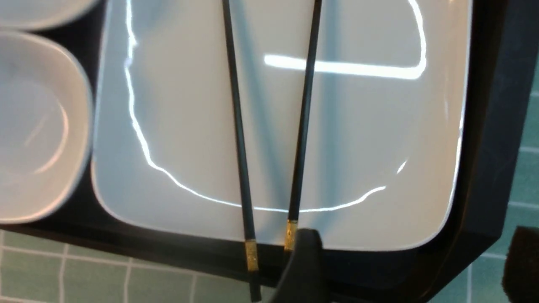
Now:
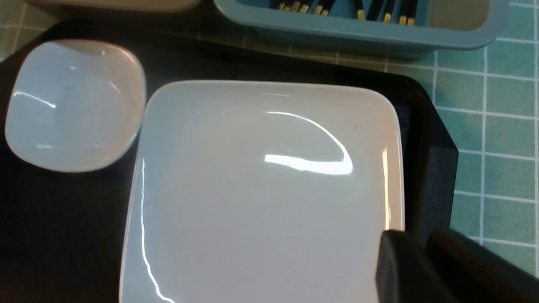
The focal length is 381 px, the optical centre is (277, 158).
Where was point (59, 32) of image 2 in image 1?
out of view
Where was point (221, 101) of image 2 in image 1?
out of view
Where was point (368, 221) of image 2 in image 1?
[415, 82]
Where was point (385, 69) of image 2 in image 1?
out of view
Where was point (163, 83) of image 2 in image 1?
out of view
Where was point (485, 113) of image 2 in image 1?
out of view
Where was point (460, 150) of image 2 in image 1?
out of view
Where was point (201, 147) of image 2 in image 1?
out of view
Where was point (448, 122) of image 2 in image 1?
out of view
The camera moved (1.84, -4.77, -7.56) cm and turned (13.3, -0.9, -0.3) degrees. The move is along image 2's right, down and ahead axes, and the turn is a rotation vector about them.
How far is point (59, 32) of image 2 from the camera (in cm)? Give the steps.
In image 1: out of view, so can't triangulate
Estimated depth ≈ 38.8 cm
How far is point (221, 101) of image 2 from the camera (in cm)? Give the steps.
In image 1: out of view, so can't triangulate
Estimated depth ≈ 37.0 cm
